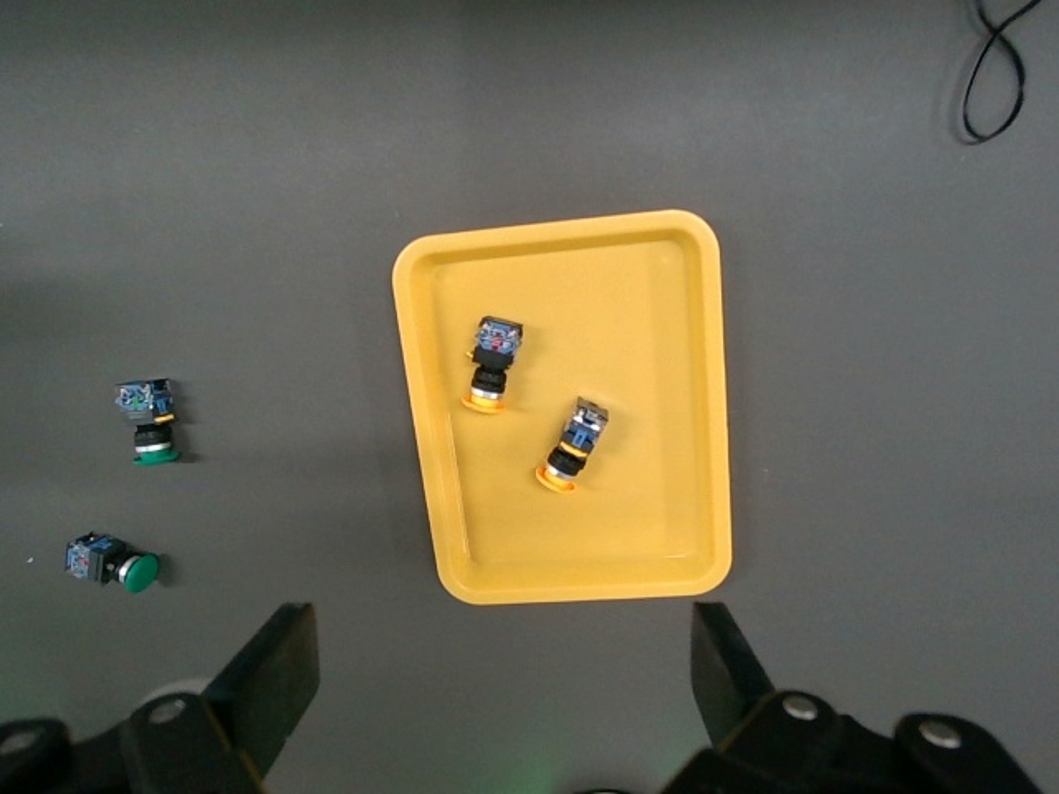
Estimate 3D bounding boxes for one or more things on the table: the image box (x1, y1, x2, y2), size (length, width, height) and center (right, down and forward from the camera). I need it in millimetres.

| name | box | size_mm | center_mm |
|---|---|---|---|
| yellow tray | [394, 210, 731, 604] | [332, 263, 29] | [34, 21, 557] |

